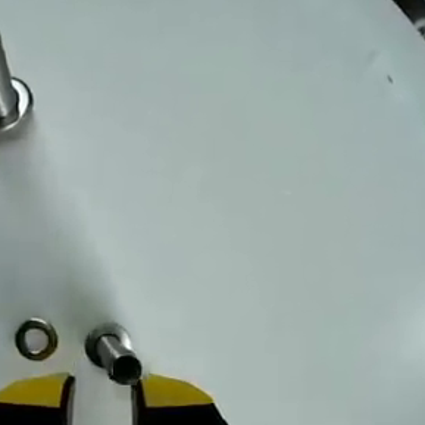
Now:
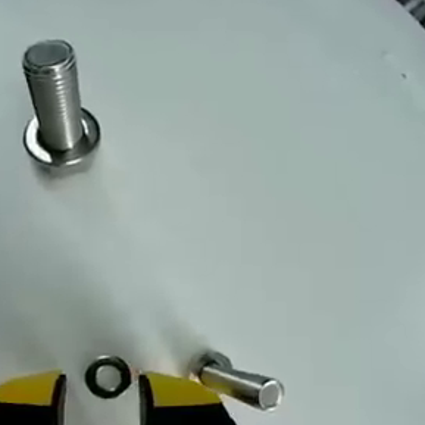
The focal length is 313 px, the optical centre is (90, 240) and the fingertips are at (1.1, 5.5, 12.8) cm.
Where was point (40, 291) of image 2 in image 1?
out of view
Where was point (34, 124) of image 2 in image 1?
out of view
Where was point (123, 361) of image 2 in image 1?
[52, 327]
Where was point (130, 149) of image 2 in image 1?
[68, 121]
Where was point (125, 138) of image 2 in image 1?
[66, 110]
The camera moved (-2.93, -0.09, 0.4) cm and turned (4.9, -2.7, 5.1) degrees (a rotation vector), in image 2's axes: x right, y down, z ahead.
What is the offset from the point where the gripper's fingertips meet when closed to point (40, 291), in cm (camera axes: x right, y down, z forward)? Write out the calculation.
Match in image 1: out of view, so can't triangulate
Depth by eye ≈ 13.4 cm
Right of the camera = (x - centre x) * depth / focal length = (40 - 90) * 13.4 / 313 = -2.1 cm
Down from the camera = (y - centre y) * depth / focal length = (291 - 240) * 13.4 / 313 = 2.2 cm
From the fingertips = (right, down, depth) - fingertips = (-2.1, 2.2, 13.4) - (1.1, 5.5, 12.8) = (-3.2, -3.3, 0.6) cm
Between the fingers? no
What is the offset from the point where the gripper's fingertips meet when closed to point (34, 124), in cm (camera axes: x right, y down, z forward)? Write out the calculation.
Match in image 1: out of view, so can't triangulate
Depth by eye ≈ 14.2 cm
Right of the camera ≈ -2.7 cm
Down from the camera ≈ -5.6 cm
From the fingertips = (right, down, depth) - fingertips = (-2.7, -5.6, 14.2) - (1.1, 5.5, 12.8) = (-3.8, -11.1, 1.4) cm
Between the fingers? no
